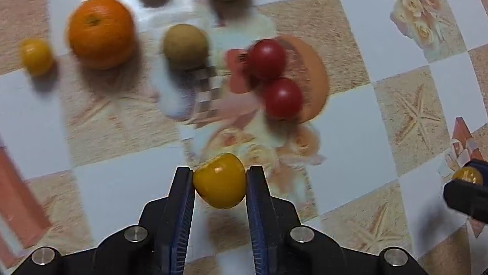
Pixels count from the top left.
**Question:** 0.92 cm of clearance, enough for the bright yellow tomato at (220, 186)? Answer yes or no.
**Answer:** No.

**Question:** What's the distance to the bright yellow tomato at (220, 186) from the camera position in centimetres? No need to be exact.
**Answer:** 12 cm.

